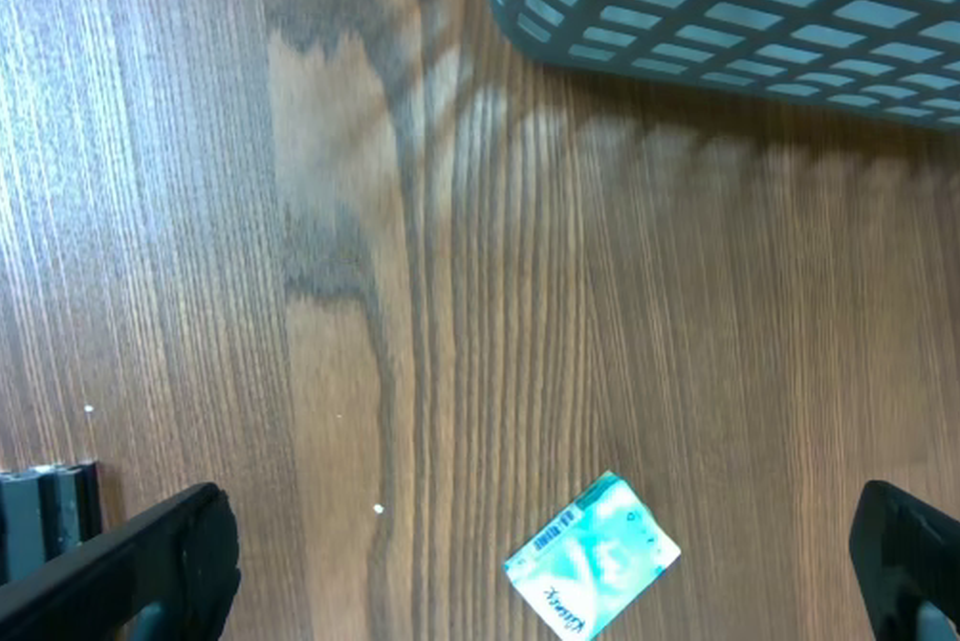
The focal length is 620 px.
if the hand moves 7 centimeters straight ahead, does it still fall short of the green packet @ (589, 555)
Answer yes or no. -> Yes
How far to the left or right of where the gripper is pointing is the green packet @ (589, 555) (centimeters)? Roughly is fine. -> It comes to 2 centimeters to the right.
